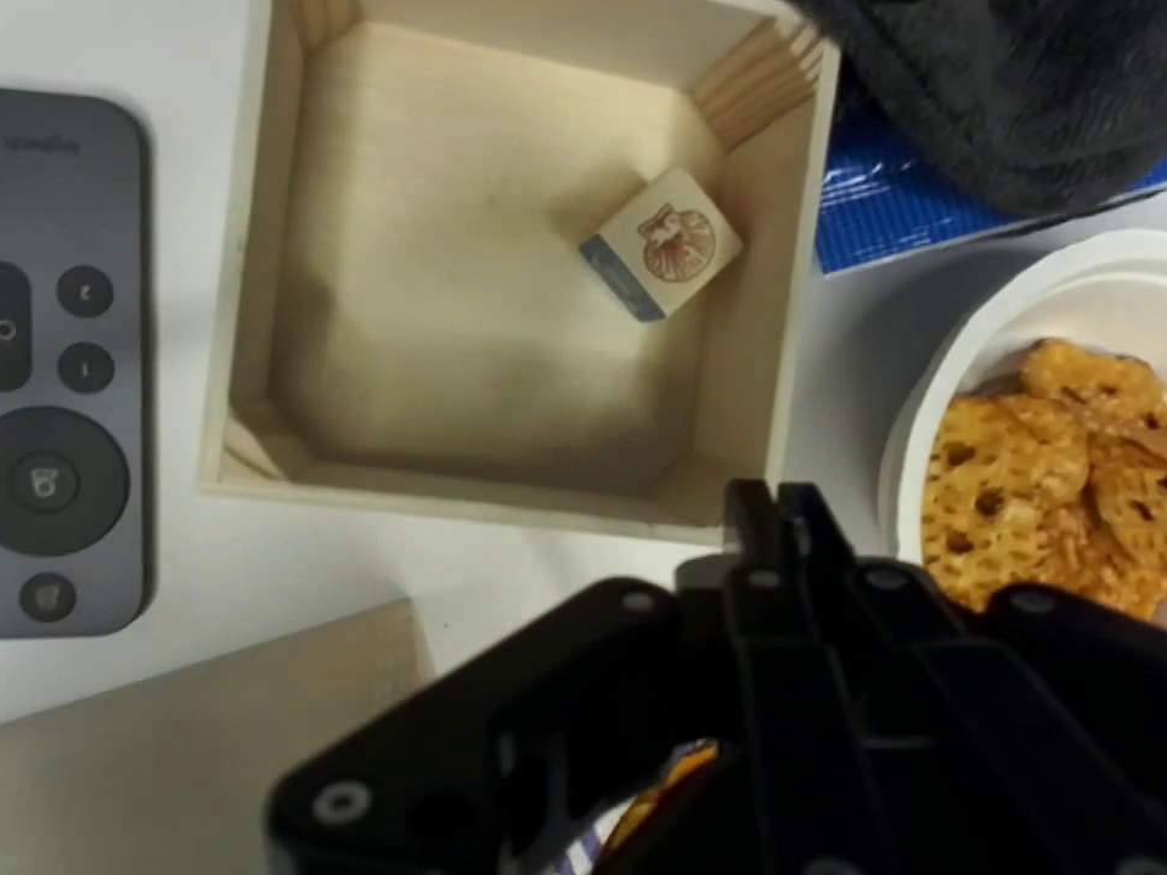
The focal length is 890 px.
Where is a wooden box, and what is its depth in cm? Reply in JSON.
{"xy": [445, 380], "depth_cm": 25.5}
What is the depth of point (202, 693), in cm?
21.8
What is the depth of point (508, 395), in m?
0.26
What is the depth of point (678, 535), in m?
0.21
